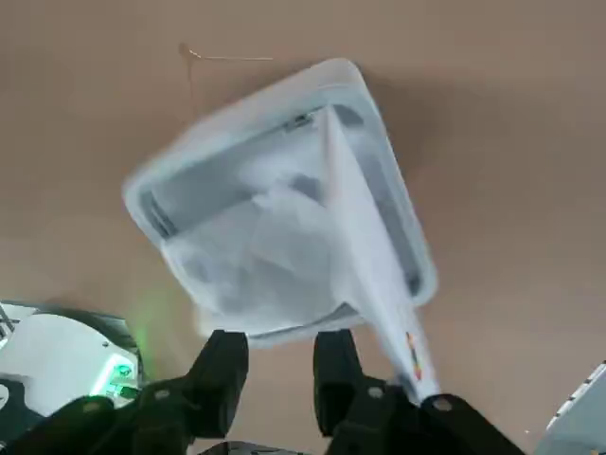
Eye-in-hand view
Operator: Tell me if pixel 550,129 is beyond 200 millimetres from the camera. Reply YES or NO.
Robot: YES
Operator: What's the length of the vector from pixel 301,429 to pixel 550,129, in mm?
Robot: 533 millimetres
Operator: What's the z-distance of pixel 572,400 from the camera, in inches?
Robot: 18.3 inches
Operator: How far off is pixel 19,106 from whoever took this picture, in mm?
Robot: 317 millimetres
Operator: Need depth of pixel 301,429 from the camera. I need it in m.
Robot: 0.580 metres
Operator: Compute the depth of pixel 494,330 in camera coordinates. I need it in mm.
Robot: 408 millimetres
